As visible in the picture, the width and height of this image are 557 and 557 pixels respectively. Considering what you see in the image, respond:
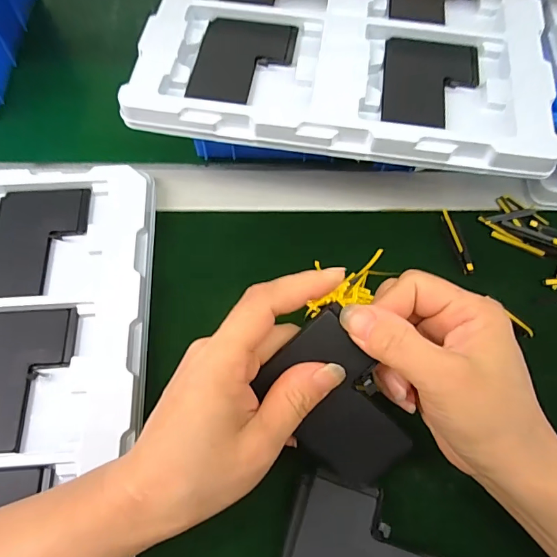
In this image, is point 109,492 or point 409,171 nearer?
point 109,492

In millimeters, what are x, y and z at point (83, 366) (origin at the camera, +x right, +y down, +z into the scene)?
(-123, 56, 265)

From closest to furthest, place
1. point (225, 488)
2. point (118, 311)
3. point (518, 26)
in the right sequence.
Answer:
point (225, 488) < point (118, 311) < point (518, 26)

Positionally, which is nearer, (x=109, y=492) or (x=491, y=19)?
(x=109, y=492)

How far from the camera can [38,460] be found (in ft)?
0.793

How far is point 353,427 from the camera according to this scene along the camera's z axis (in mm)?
219

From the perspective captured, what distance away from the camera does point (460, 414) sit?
179mm

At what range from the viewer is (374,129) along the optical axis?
27.1cm

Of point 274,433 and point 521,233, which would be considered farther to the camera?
point 521,233

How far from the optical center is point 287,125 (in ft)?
0.888

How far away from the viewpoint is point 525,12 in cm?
32.8

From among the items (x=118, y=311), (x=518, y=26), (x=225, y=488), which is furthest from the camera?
(x=518, y=26)

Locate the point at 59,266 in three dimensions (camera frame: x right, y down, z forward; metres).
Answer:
(-0.155, -0.008, 0.300)

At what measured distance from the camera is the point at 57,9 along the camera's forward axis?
450mm

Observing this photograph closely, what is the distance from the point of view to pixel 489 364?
7.24 inches

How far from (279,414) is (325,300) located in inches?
4.61

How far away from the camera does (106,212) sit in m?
0.315

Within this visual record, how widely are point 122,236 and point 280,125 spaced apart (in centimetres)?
13.4

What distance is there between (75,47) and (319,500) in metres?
0.493

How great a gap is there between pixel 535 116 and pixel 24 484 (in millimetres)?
384

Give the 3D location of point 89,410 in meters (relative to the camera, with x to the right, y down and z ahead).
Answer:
(-0.113, 0.079, 0.248)

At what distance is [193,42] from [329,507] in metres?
0.320

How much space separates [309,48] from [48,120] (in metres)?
0.315
